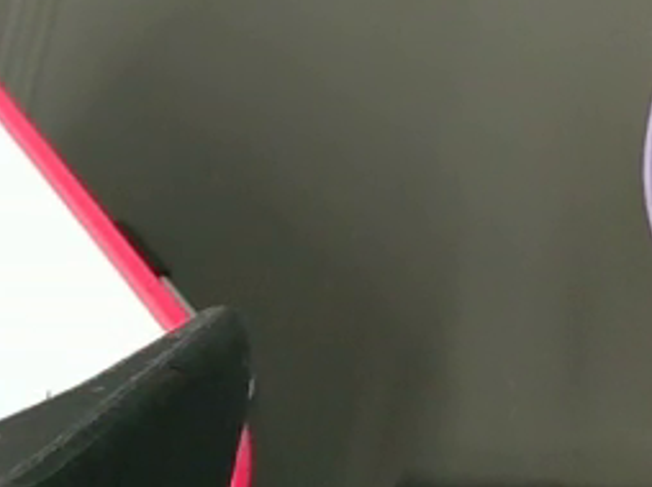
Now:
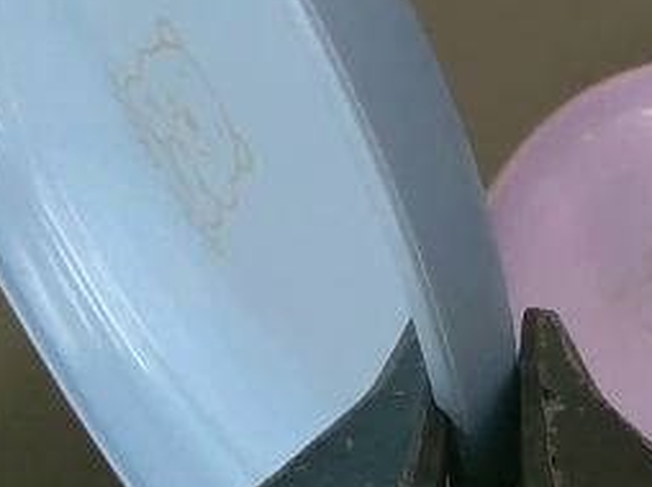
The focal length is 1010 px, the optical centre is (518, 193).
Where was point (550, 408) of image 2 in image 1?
on the gripper
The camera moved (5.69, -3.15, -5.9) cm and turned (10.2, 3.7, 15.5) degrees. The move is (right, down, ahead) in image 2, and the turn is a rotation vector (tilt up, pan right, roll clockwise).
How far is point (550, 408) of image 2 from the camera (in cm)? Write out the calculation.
Match in image 1: it moves with the camera, so can't triangulate
Depth by eye ≈ 10.2 cm
